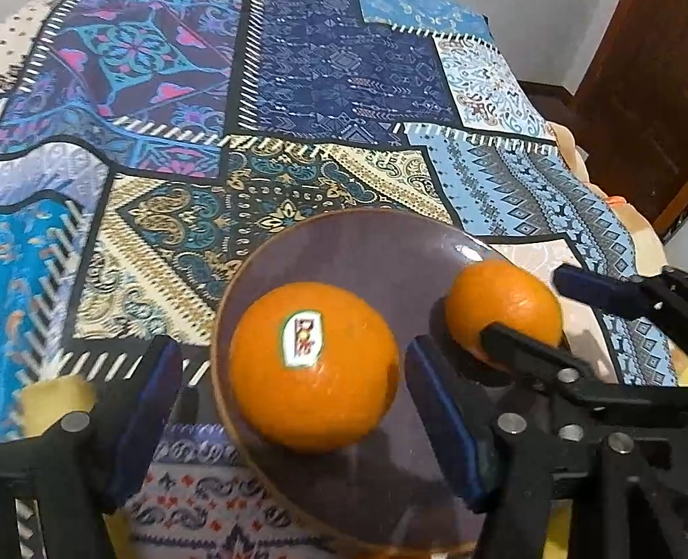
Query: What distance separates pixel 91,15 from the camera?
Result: 0.257 m
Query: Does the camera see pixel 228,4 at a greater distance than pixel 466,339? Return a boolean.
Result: true
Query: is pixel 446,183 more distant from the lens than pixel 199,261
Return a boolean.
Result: true
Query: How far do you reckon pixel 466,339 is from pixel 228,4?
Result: 0.403 m
